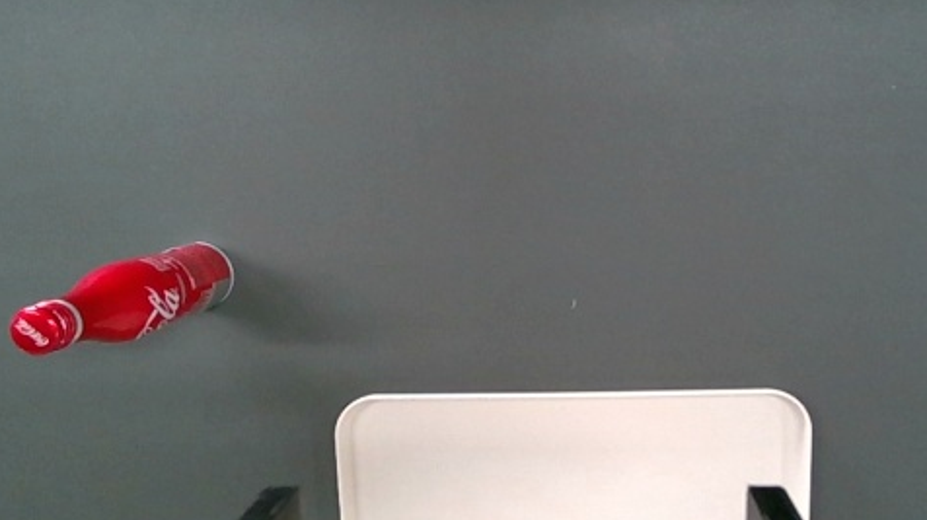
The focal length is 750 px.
Q1. How far away does the bottle at <123, 300> sit from the point where this was shot? Roughly is fine. Answer in a sentence.
A1. Seen from the camera, the bottle at <123, 300> lies at a depth of 46cm.

Q2. Tell me the sideways offset of the bottle at <123, 300> relative to the end effector. Roughly is fine. Answer in a sentence.
A2. The arm's lateral step to align the jaws with the bottle at <123, 300> is 26cm to the left.

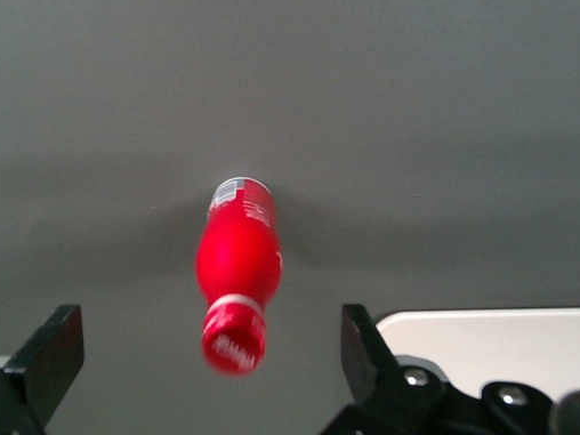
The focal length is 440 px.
Q3. How far away does the bottle at <238, 255> sit from the point where this was shot? Roughly is fine. Answer in a sentence.
A3. Seen from the camera, the bottle at <238, 255> lies at a depth of 23cm.

Q4. Tell me the sideways offset of the bottle at <238, 255> relative to the end effector. Roughly is fine. Answer in a sentence.
A4. The arm's lateral step to align the jaws with the bottle at <238, 255> is 1cm to the right.

